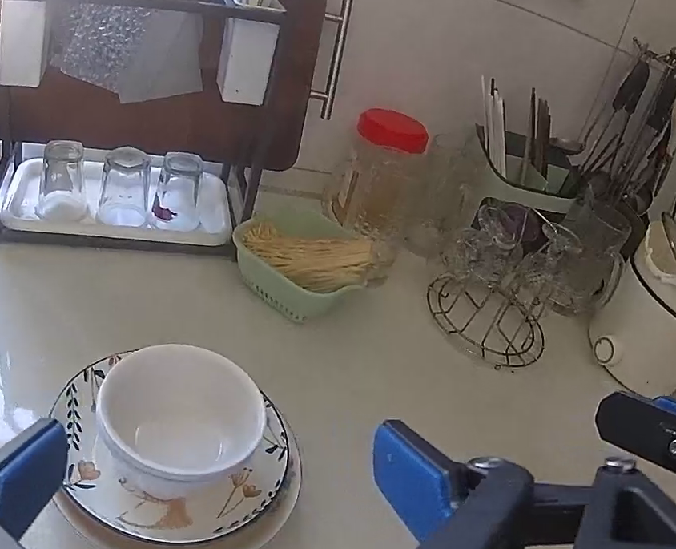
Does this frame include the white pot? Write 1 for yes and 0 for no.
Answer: 1
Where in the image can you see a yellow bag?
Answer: This photo doesn't show any yellow bag.
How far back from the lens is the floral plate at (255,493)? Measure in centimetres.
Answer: Maybe 42.1 centimetres.
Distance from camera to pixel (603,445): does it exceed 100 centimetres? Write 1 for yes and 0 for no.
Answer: 0
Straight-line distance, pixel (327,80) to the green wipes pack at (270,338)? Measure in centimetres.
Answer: The camera can't see the green wipes pack from here.
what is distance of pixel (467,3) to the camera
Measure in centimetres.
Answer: Looks like 72.9 centimetres.
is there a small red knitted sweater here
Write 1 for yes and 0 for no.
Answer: 0
